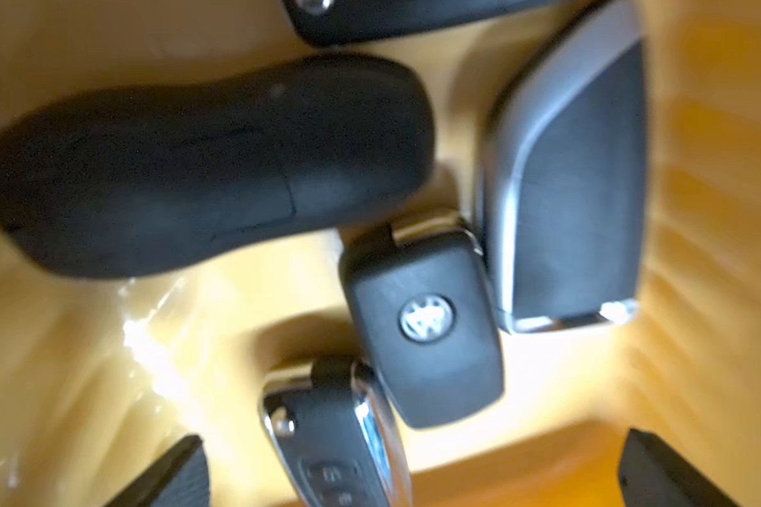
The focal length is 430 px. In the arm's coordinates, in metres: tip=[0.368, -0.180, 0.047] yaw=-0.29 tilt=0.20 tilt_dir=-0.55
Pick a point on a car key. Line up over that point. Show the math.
Car key: pixel (328, 418)
Spot straight below the gripper: (396, 384)
Gap right in the image ≈ -0.018 m
Gap up in the image ≈ -0.009 m
Image right, in the arm's axes = (cos(yaw), sin(yaw)) = (cos(-0.29), sin(-0.29)) = (0.958, -0.286)
Image up, in the arm's axes = (-sin(yaw), cos(yaw)) = (0.286, 0.958)
Move = gap right * image right + gap up * image up = -0.018 * (0.958, -0.286) + (-0.009) * (0.286, 0.958) = (-0.020, -0.003) m
New position = tip + move = (0.368, -0.180) + (-0.020, -0.003) = (0.348, -0.183) m
Distance to move = sqrt((-0.020)^2 + (-0.003)^2) = 0.02022 m
Lined up before moving (within 0.02 m)? 0.02022 >= 0.02, so no
